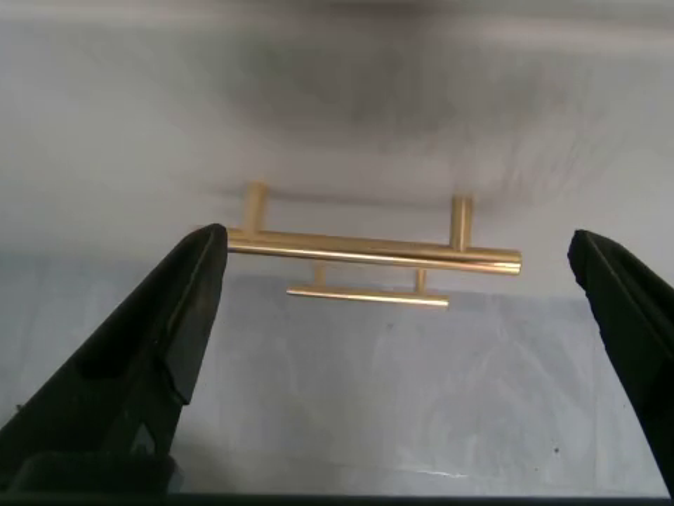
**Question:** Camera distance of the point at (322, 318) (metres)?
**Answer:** About 0.627 metres.

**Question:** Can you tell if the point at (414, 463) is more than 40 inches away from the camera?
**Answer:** No.

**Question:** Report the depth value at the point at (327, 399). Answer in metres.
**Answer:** About 0.601 metres.

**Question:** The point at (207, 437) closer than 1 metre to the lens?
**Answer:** Yes.

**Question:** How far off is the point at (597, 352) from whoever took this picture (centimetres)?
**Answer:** About 56.8 centimetres.

